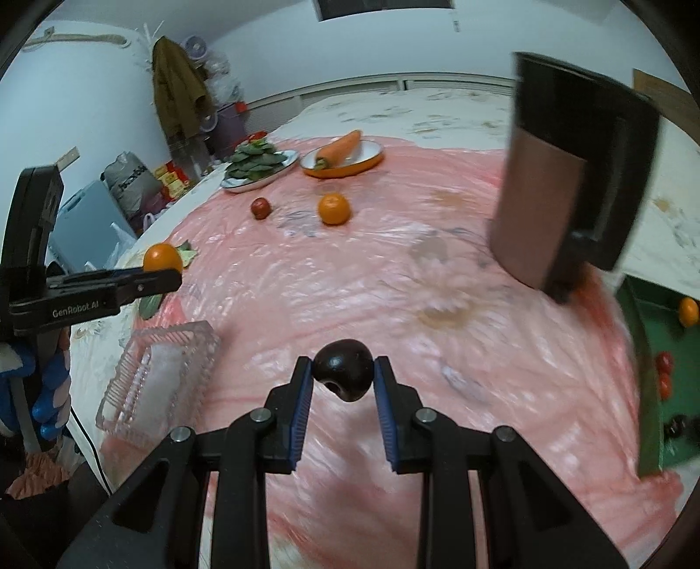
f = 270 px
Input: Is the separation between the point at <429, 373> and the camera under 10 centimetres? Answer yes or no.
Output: No
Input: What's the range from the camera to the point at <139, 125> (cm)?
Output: Roughly 115.6 centimetres.
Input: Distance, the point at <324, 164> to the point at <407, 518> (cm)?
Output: Looks like 50.3 centimetres.
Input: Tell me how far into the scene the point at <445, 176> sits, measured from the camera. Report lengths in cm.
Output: That's 39.0 centimetres.
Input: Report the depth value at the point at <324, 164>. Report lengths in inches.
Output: About 17.7 inches from the camera.
